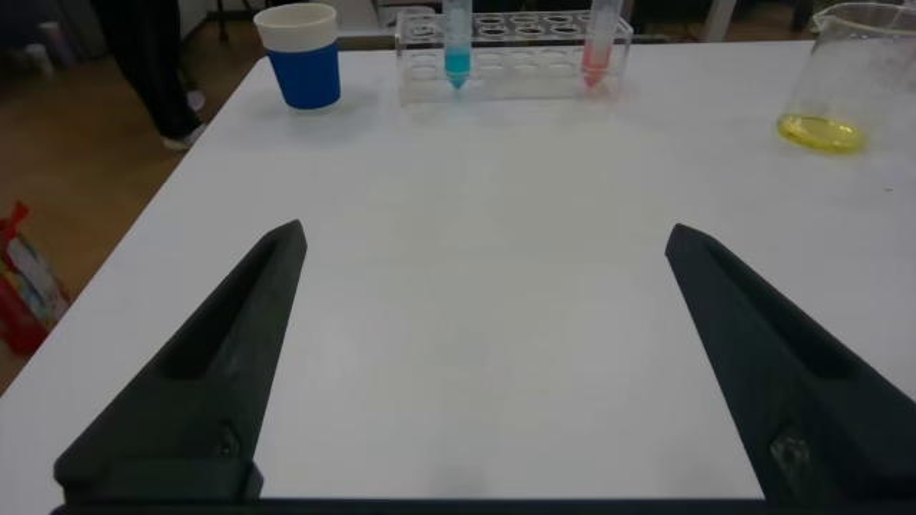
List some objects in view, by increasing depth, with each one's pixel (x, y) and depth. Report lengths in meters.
glass beaker: [860, 60]; 0.363 m
blue and white paper cup: [299, 40]; 0.428 m
test tube with blue liquid: [601, 47]; 0.469 m
test tube with blue liquid: [457, 72]; 0.483 m
clear plastic tube rack: [523, 55]; 0.561 m

